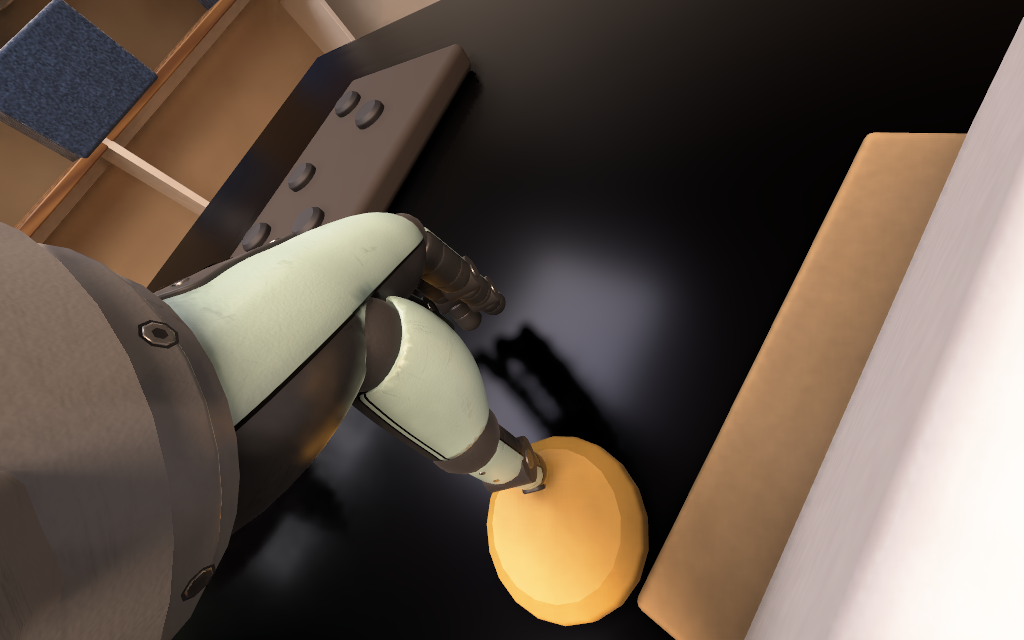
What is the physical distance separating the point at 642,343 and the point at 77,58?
212.1 centimetres

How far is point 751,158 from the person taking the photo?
206 mm

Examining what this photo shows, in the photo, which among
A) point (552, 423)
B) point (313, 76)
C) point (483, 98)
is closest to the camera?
point (552, 423)

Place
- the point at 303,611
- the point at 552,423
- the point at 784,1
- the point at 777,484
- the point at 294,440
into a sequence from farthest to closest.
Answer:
the point at 784,1
the point at 303,611
the point at 552,423
the point at 777,484
the point at 294,440

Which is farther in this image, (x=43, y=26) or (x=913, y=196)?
(x=43, y=26)

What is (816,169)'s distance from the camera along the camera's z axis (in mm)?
186

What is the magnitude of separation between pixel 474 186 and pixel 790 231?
219 millimetres

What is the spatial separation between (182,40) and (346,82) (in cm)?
170.3

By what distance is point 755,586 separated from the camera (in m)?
0.126

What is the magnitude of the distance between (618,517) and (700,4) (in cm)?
34.0

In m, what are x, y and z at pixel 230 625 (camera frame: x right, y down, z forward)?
(-0.167, 0.181, 0.235)

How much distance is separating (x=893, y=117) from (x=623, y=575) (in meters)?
0.230

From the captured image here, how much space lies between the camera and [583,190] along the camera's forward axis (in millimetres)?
255

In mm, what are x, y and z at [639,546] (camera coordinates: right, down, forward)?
(47, 83, 145)

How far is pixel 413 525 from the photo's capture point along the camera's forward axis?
20.6 centimetres

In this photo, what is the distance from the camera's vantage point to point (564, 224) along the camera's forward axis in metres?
0.250

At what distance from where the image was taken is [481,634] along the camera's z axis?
0.546 feet

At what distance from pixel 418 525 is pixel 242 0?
8.805 ft

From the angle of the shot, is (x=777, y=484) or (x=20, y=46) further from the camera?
(x=20, y=46)

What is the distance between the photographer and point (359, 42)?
26.87 inches

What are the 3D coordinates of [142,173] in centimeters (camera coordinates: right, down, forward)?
(-148.0, -58.7, 158.9)

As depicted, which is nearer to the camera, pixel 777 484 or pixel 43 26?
pixel 777 484

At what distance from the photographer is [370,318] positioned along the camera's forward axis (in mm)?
85
